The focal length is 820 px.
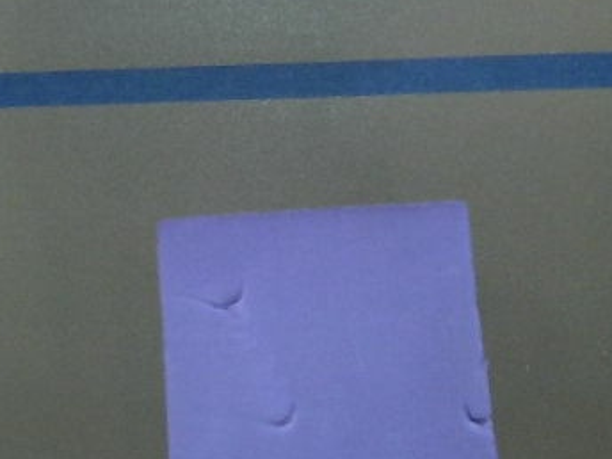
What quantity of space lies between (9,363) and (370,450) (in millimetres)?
107

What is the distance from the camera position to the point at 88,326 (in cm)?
21.3

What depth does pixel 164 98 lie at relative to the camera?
0.225 metres

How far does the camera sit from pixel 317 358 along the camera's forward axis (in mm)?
155

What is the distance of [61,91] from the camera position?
0.224 meters

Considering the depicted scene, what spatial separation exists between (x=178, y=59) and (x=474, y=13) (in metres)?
0.083

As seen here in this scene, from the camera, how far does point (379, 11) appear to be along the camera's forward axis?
0.767 ft

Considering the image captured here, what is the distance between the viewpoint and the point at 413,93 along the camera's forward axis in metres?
0.230

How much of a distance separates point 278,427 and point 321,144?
0.096 meters

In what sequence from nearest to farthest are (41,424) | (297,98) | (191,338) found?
(191,338)
(41,424)
(297,98)

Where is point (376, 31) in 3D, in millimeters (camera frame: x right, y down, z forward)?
(19, -55, 233)

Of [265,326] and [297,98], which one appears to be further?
[297,98]

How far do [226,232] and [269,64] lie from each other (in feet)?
0.276

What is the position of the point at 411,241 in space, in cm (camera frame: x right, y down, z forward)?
(2.0, 0.2, 16.0)

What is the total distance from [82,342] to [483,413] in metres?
0.108

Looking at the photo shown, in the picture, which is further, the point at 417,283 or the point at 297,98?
the point at 297,98

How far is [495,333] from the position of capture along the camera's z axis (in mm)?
220

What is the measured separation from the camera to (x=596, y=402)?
0.218m

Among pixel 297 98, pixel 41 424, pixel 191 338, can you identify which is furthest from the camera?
pixel 297 98

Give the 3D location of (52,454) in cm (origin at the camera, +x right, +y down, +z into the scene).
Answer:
(-6.6, 5.8, 20.6)

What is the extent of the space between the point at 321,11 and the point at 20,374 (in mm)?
129

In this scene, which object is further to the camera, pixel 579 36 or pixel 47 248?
pixel 579 36

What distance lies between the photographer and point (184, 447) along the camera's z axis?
15.0cm
